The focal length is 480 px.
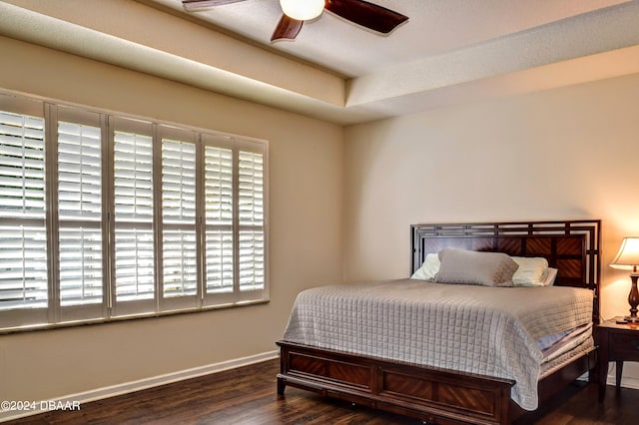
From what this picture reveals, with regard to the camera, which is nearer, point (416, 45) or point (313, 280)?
point (416, 45)

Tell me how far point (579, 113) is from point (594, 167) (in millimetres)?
495

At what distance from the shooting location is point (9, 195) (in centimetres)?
323

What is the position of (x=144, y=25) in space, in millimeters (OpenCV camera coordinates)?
(-1226, -1310, 3377)

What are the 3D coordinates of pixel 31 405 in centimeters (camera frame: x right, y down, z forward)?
(-197, 132, 331)

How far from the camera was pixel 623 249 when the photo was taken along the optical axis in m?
3.74

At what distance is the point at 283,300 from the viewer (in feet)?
16.9

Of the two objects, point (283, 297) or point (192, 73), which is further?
point (283, 297)

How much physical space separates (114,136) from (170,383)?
208 cm

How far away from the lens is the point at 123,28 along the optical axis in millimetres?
3271

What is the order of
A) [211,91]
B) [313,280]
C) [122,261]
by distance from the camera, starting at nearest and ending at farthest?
[122,261]
[211,91]
[313,280]

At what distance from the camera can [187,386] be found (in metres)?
3.98

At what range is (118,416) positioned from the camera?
329cm

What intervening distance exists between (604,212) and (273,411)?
3164mm

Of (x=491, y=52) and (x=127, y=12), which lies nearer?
(x=127, y=12)

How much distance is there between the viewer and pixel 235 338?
4645mm

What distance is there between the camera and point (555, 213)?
436 centimetres

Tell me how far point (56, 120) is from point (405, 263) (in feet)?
12.0

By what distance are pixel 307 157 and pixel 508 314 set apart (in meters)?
3.22

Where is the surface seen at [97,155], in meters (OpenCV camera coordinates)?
(-1.69, -0.44, 3.66)

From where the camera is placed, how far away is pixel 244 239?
4699 millimetres

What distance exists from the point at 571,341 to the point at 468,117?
2.42 metres

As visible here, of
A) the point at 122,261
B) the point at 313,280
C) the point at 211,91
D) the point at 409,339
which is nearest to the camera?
the point at 409,339
